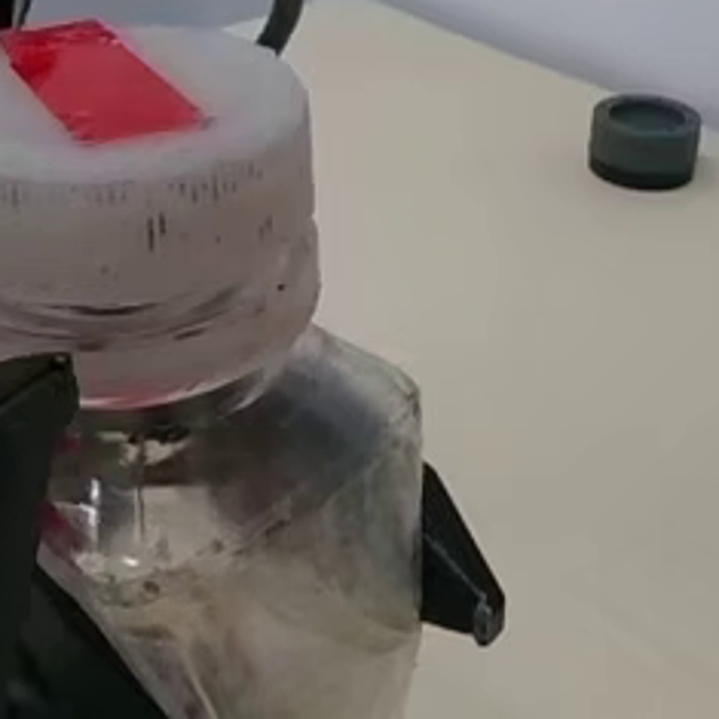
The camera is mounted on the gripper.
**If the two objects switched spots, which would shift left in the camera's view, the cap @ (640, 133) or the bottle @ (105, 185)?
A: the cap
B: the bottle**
A

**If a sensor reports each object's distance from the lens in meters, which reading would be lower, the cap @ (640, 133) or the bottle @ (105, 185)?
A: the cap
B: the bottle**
B

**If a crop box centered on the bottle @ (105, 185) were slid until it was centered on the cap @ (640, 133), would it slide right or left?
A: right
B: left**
A

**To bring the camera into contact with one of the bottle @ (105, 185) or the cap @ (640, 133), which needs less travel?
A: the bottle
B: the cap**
A

